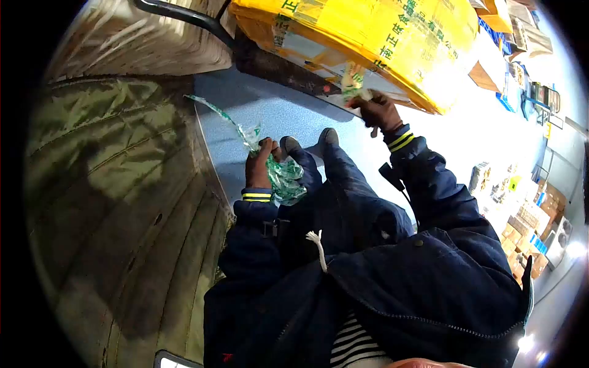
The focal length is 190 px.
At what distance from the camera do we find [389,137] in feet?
1.15

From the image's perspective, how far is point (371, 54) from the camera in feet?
0.91

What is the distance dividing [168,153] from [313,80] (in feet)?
2.63

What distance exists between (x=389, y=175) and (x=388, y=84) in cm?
21.7

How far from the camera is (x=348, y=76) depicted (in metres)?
0.34

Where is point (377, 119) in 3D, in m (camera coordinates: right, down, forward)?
(0.135, -0.124, 0.335)

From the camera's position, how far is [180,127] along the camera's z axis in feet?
2.75

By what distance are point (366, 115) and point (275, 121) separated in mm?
842

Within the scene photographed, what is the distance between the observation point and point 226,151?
44.33 inches

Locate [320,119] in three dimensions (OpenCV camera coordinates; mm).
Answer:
(78, -403, 1142)

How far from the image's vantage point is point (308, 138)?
1.19 m

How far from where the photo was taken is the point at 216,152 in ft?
3.64

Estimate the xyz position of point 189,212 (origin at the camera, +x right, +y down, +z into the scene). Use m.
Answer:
(-0.588, 0.139, 0.797)

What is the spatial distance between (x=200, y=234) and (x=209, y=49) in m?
0.82

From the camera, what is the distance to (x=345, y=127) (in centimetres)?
118.5

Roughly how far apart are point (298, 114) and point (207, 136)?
595mm

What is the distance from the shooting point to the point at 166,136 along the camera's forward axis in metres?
0.69
